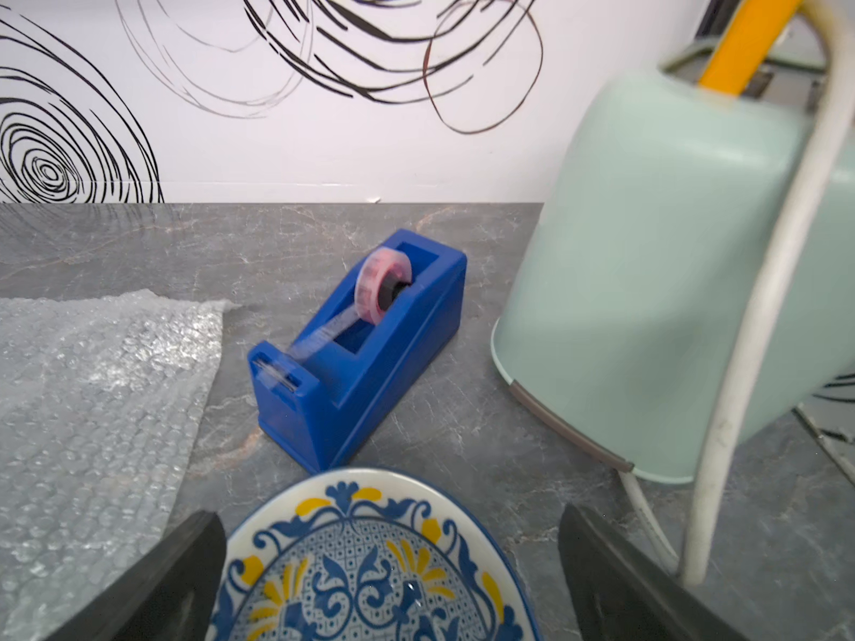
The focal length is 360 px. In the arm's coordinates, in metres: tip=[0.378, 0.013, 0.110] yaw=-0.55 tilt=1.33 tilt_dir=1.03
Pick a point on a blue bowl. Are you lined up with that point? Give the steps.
Blue bowl: pixel (371, 557)
Where the gripper would land if it went straight down: (397, 605)
Error right in the image ≈ -0.011 m
Error up in the image ≈ 0.014 m
Image right, in the arm's axes = (cos(yaw), sin(yaw)) = (cos(-0.55), sin(-0.55)) = (0.853, -0.523)
Image up, in the arm's axes = (-sin(yaw), cos(yaw)) = (0.523, 0.853)
Move = error right · image right + error up · image up = -0.011 · (0.853, -0.523) + 0.014 · (0.523, 0.853) = (-0.002, 0.018) m
Target = tip + move = (0.378, 0.013) + (-0.002, 0.018) = (0.376, 0.031) m
Distance to move = √((-0.002)² + 0.018²) = 0.018 m
Lined up (within 0.02 m)? 0.018 < 0.02, so yes
